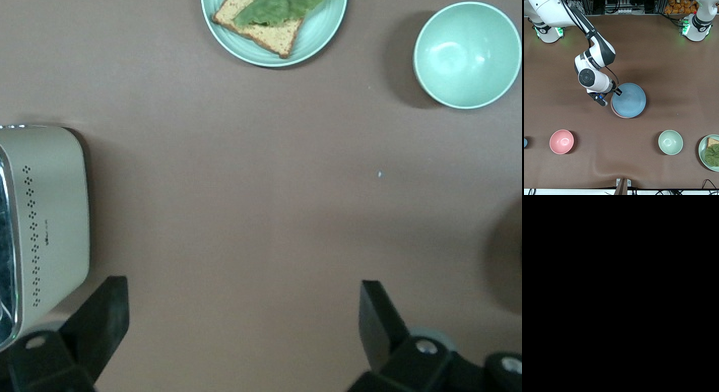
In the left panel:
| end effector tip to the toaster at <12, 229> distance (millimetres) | 370 |
